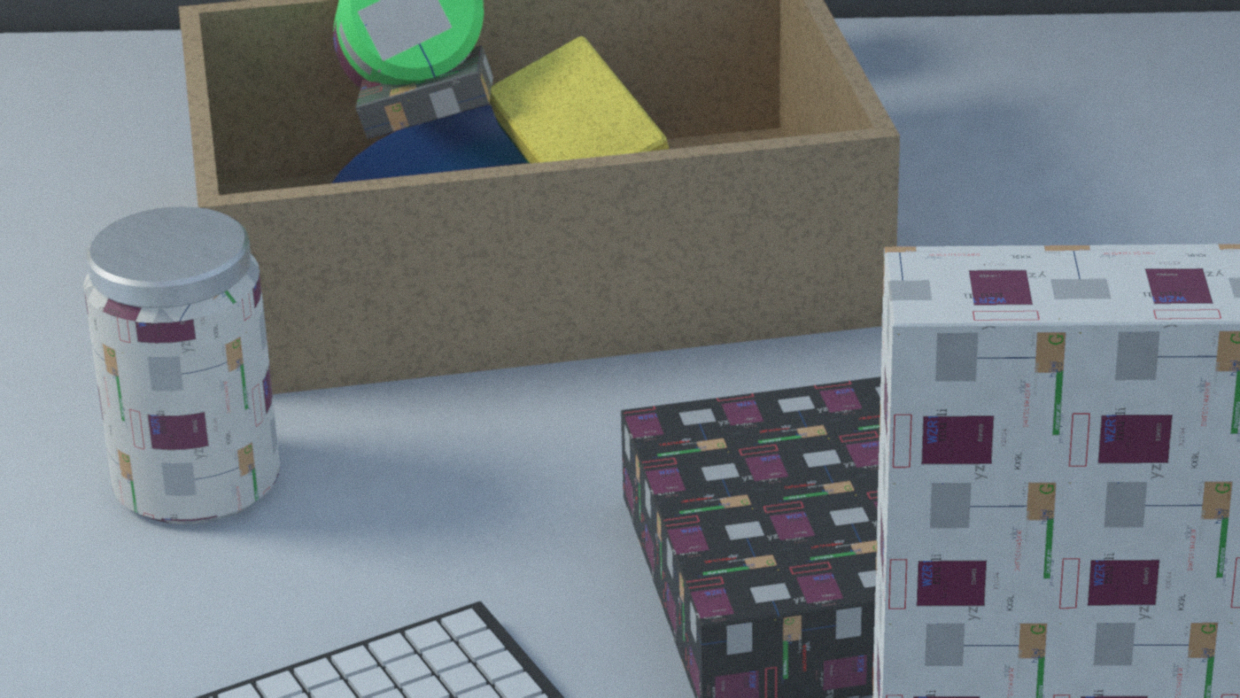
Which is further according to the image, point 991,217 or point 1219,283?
point 991,217

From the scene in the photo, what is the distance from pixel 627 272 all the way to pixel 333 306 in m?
0.16

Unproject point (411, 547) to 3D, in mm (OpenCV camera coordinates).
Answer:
(-105, 100, 1437)

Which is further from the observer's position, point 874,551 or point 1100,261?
point 874,551

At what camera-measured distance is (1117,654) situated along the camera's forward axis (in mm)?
1105

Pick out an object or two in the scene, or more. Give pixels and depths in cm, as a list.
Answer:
- sponge (571, 109): 162.6 cm

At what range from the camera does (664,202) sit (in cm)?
154.5

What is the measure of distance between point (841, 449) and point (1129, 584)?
0.33 m

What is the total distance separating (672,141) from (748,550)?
1.723ft

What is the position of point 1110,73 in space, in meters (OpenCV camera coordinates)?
(0.323, -0.181, 1.879)

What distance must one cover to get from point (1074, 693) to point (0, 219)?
0.87 metres

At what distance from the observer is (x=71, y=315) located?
5.393 feet

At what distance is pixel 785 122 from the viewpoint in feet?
5.90

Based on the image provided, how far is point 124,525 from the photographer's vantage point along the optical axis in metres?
1.46

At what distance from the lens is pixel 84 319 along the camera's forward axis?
1.64 meters

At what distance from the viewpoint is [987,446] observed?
105.7 cm

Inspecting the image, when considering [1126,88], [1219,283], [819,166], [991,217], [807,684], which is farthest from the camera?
[1126,88]

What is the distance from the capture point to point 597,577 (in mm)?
1410
